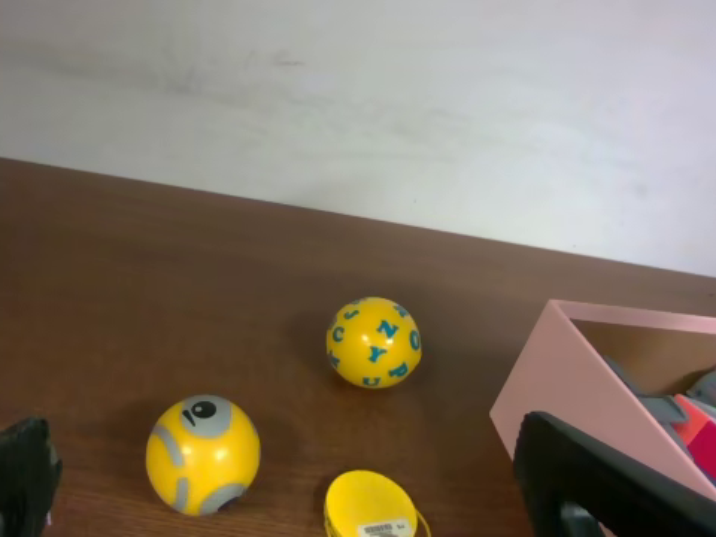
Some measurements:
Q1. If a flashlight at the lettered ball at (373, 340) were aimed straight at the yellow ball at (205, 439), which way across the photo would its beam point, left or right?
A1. left

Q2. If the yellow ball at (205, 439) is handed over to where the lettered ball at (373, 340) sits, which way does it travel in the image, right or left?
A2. right

